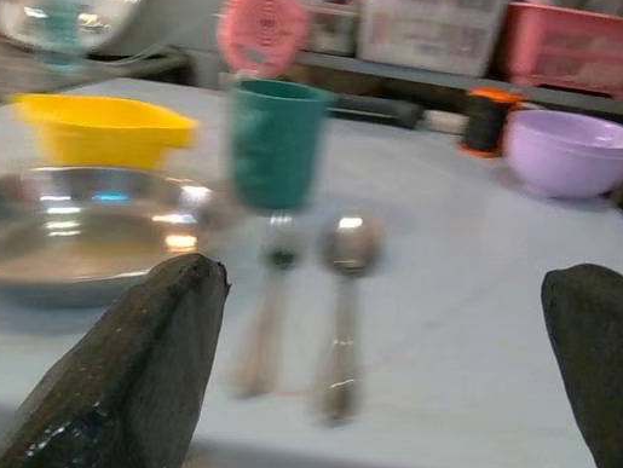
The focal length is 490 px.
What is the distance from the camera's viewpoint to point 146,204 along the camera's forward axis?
0.36 metres

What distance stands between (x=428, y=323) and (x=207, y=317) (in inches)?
8.59

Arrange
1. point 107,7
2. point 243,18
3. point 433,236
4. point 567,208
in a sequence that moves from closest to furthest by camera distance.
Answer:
1. point 433,236
2. point 567,208
3. point 243,18
4. point 107,7

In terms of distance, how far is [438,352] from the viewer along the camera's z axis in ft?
0.85

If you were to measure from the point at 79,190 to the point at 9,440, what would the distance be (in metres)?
0.33

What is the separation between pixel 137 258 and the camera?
0.31 m

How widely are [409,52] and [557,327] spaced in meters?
0.81

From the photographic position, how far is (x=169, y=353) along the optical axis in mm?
71

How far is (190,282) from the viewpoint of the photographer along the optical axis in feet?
0.27

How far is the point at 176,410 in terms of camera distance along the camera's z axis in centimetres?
7.4

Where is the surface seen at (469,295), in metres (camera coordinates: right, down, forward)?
(0.106, 0.041, 0.320)

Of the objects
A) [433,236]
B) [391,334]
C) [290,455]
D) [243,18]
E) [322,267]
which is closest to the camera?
[290,455]

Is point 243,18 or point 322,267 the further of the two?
point 243,18

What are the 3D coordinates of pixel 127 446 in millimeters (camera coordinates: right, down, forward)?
(-23, 26, 60)

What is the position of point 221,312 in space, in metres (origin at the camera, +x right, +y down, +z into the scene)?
(-0.019, 0.017, 0.104)

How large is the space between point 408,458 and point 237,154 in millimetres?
268

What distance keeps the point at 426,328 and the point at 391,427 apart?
3.30 inches

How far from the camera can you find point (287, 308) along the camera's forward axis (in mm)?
284

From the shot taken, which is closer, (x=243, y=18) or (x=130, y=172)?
(x=130, y=172)

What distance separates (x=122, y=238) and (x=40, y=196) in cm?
6.2

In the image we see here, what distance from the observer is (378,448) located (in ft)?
0.65

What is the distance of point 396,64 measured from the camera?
833mm

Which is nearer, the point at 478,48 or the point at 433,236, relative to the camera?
the point at 433,236
